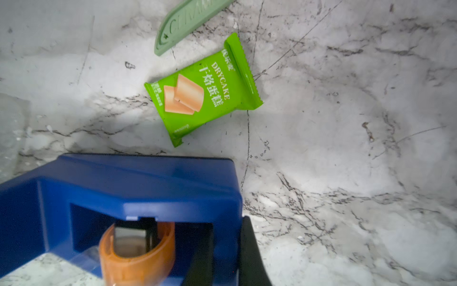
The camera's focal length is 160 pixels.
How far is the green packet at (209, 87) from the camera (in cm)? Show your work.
Real size ≈ 7.5 cm
Edge pixels: (158, 112), (249, 68)
Size in the image = √((249 − 158)² + (112 − 68)²) = 101 px
Depth = focal length × real size ÷ size in the image = 160 × 7.5 ÷ 101 = 11.9 cm
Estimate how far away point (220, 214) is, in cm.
8.2
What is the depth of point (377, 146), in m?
0.140
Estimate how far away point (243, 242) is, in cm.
7.4
